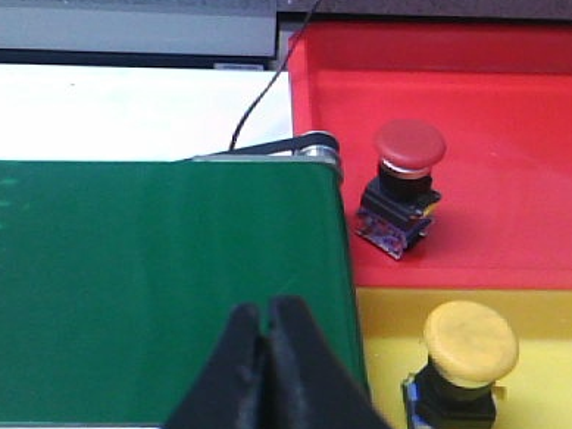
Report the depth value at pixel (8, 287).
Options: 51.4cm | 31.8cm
31.8cm

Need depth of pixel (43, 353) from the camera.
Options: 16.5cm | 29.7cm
29.7cm

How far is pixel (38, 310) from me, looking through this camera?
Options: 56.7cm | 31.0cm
31.0cm

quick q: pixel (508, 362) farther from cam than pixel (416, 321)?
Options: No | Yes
No

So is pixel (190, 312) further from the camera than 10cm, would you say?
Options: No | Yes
Yes

